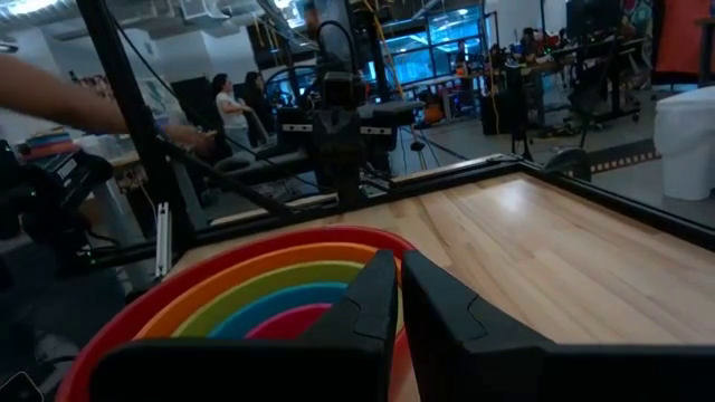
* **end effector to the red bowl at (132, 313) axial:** 16.9 centimetres
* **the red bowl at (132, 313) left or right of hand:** left
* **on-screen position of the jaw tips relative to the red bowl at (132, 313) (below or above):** above
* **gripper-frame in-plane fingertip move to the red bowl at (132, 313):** left 21.2 centimetres / down 14.9 centimetres
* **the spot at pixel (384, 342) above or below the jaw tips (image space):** below
